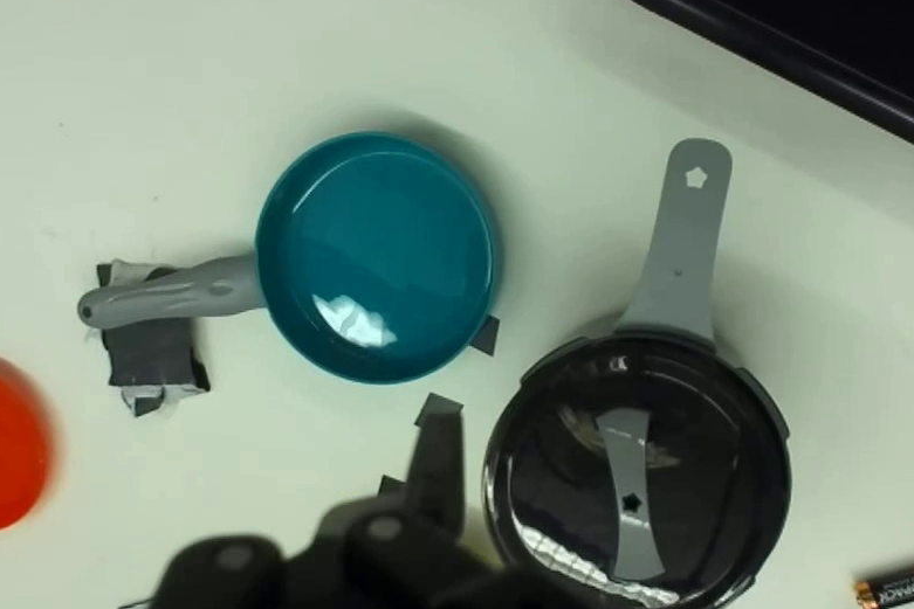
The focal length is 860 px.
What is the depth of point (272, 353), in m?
0.431
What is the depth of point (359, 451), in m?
0.433
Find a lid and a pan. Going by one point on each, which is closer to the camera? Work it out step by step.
Lid: at (632, 482), depth ≈ 30.5 cm
Pan: at (378, 257), depth ≈ 40.8 cm
Comparison: 30.5 < 40.8
Closer: lid
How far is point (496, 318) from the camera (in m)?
0.408
